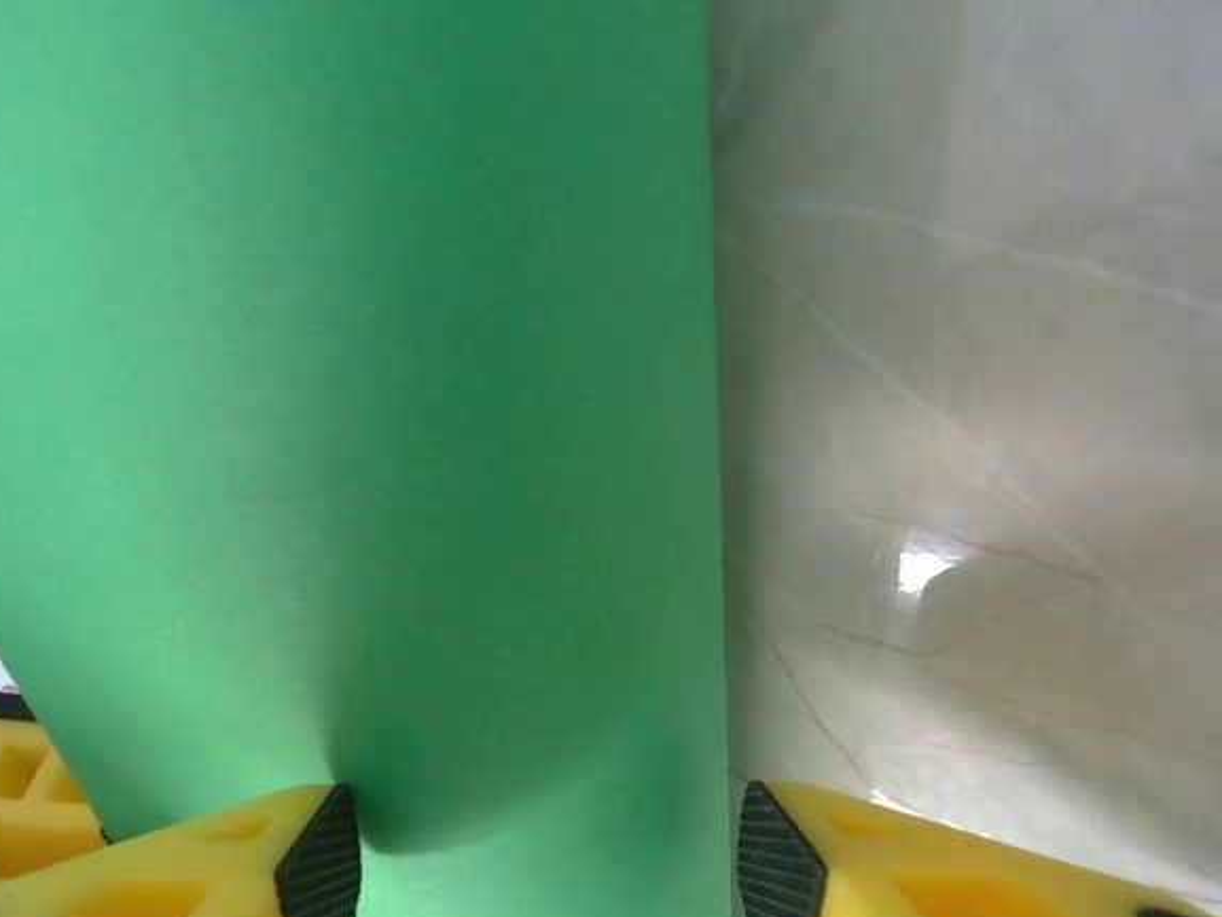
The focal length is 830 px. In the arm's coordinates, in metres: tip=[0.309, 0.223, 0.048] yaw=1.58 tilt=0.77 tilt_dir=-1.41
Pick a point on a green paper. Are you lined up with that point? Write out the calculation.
Green paper: pixel (293, 418)
Spot straight below the gripper: (580, 795)
Error right in the image: about -0.023 m
Error up in the image: about 0.046 m
Image right, in the arm's axes = (cos(yaw), sin(yaw)) = (cos(1.58), sin(1.58)) = (-0.009, 1.000)
Image up, in the arm's axes = (-sin(yaw), cos(yaw)) = (-1.000, -0.009)
Move = error right * image right + error up * image up = -0.023 * (-0.009, 1.000) + 0.046 * (-1.000, -0.009) = (-0.046, -0.023) m
Target = tip + move = (0.309, 0.223) + (-0.046, -0.023) = (0.263, 0.200) m
Distance to move = sqrt((-0.046)^2 + (-0.023)^2) = 0.051 m
Lined up (within 0.02 m)? 0.051 >= 0.02, so no
